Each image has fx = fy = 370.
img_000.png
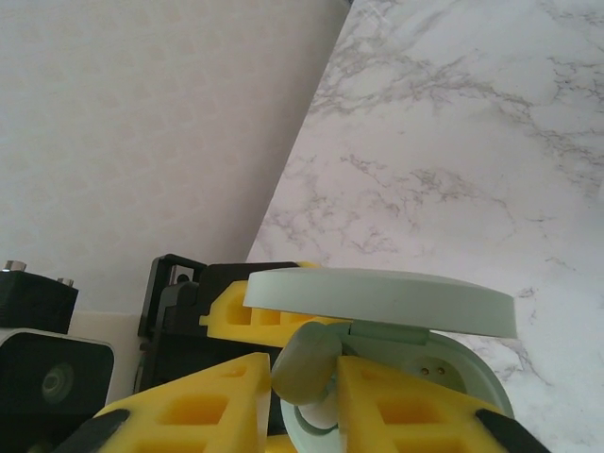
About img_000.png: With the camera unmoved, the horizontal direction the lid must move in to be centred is left.
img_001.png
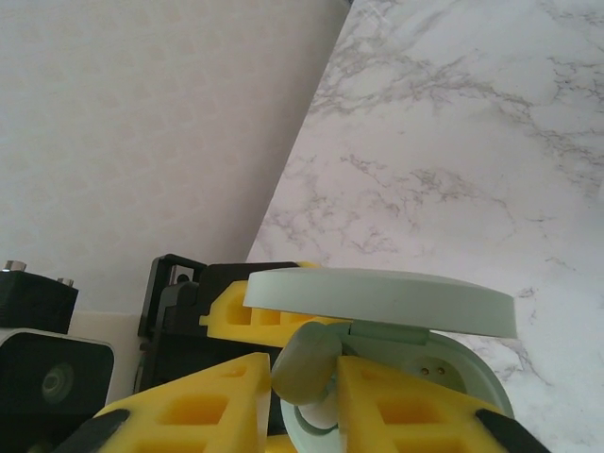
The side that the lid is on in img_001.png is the right.
